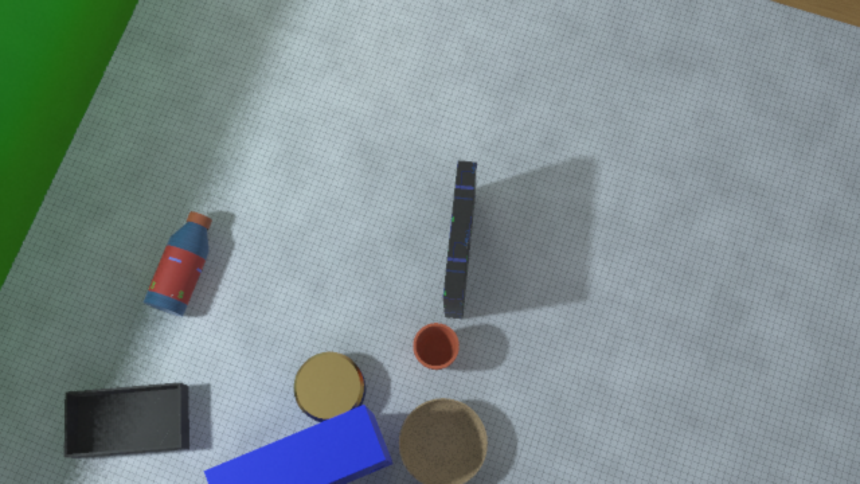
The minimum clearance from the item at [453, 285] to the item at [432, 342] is 1.7cm.
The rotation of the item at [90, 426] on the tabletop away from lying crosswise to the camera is 5 deg.
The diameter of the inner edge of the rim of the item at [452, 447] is 10.1cm.
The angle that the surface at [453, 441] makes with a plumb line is 90 deg.
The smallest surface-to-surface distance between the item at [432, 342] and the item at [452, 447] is 3.4cm.
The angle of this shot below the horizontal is 75 deg.
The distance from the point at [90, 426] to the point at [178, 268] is 22.3cm.
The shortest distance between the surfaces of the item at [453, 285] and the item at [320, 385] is 12.3cm.
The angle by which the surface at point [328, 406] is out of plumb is 90 deg.
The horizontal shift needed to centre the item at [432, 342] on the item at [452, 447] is 11.2cm.
